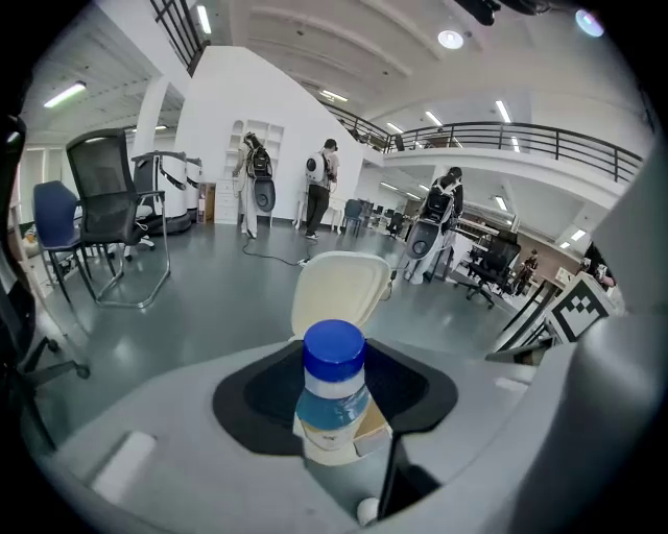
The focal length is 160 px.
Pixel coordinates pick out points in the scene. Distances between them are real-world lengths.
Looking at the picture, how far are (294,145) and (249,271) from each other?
9.129 feet

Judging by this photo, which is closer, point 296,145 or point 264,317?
point 264,317

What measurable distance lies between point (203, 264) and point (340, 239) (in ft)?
7.717

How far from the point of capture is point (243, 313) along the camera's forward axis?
2.845 ft

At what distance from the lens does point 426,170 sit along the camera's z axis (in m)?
4.207

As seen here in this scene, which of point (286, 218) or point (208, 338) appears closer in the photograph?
point (208, 338)

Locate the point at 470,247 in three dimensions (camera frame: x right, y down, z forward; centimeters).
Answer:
(206.9, -24.4, 193.8)

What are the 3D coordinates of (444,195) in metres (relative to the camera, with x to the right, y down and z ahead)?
(1.160, -0.714, 1.375)

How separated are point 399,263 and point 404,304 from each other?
1.296 metres

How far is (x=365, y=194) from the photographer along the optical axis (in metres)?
6.677

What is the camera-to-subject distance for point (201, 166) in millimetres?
2070

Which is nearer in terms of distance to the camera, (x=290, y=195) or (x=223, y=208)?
(x=223, y=208)

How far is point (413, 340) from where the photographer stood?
958mm

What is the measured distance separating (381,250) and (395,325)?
2199 mm

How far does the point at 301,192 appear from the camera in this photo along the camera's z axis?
3.091 metres

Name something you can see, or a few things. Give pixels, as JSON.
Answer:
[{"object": "small bottle", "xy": [334, 388]}]

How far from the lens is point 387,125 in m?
6.376

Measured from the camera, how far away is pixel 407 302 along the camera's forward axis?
1406mm
